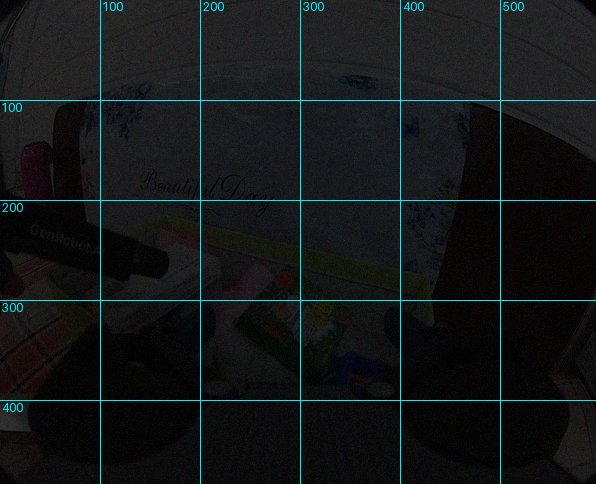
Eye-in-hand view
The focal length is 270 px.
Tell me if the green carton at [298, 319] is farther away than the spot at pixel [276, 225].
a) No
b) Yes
a
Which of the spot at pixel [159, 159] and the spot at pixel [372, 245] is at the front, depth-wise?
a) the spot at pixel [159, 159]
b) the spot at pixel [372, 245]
b
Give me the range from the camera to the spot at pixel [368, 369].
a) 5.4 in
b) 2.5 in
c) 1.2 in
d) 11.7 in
a
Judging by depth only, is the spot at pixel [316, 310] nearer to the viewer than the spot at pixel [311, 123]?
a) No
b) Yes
b
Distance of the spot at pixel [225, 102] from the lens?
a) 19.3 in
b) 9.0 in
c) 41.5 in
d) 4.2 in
b
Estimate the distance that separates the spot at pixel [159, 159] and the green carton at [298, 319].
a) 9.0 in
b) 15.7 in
a
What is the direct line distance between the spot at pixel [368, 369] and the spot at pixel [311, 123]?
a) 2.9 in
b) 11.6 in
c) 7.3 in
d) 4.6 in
c
